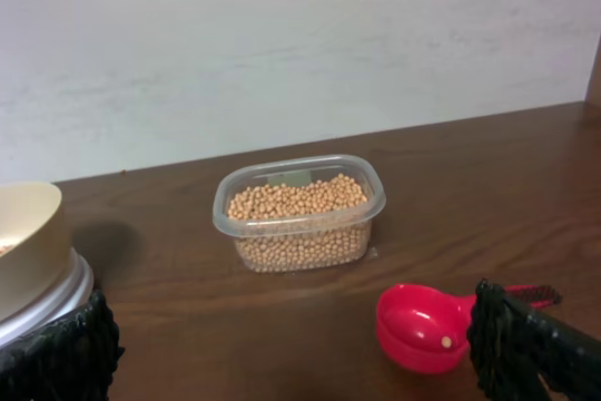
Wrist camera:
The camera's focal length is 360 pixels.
Q: How far should I advance the hand so its fingertips are level with the bowl @ (10, 215) in inches? Answer in JSON.
A: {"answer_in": 10.1}
Q: Which way should I jog the tool to line it up with the bowl @ (10, 215), left or right? Answer in JSON.
A: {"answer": "left"}
